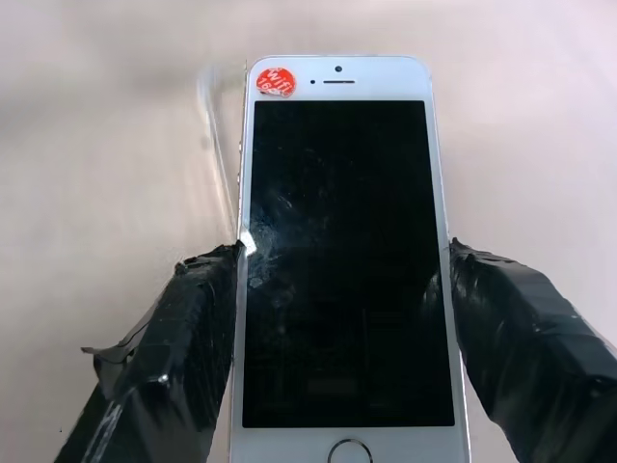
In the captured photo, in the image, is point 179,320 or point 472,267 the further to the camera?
point 472,267

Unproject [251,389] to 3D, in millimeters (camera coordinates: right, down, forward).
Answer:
(-12, 37, 88)

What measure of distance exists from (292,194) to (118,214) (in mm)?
72

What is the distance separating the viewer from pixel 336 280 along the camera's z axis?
0.098m

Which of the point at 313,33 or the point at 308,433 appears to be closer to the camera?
the point at 308,433

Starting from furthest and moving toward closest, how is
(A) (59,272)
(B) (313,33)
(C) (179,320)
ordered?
(B) (313,33), (A) (59,272), (C) (179,320)

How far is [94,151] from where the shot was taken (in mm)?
144

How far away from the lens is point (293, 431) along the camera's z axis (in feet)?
0.280

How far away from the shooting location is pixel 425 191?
106 millimetres

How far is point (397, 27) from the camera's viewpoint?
17.7 centimetres

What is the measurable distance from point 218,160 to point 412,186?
77 mm

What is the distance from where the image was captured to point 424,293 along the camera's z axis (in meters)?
0.095

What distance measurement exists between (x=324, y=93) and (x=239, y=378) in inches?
3.22

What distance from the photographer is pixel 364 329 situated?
0.093 metres

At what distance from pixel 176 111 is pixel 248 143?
0.059 m

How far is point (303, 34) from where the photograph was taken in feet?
0.562

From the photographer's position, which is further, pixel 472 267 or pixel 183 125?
pixel 183 125

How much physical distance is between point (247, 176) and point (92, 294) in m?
0.070

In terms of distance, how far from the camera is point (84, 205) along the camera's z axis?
0.453 ft

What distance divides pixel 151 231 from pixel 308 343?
0.077m

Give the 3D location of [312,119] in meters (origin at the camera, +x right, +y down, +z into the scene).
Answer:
(0.003, -0.032, 0.110)

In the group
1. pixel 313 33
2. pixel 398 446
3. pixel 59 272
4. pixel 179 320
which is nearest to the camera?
pixel 179 320

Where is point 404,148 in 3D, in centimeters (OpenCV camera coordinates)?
(2.9, -2.4, 10.9)
